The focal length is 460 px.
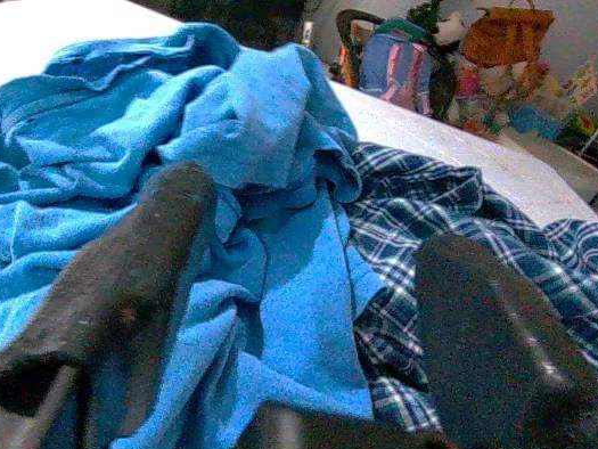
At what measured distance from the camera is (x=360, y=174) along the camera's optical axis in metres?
0.252

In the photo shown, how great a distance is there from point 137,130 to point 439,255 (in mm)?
156

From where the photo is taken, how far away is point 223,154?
194 mm

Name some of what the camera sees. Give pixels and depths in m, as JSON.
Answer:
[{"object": "blue shirt", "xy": [244, 173], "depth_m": 0.198}]

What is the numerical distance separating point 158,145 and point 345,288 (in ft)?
0.335

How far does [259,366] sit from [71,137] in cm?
14.2

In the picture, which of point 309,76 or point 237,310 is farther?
point 309,76

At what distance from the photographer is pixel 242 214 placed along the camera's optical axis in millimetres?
210

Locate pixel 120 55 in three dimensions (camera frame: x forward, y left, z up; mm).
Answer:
(235, 94, 89)

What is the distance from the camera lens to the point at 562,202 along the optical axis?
662 mm

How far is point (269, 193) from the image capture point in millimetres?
216

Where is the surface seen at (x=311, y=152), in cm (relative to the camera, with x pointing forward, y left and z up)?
(22.7, -0.6, 3.6)

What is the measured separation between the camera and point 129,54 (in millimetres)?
237

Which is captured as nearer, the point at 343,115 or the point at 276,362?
the point at 276,362

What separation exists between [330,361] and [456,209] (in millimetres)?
133

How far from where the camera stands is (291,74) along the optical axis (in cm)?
23.5

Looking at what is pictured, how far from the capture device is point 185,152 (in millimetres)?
190
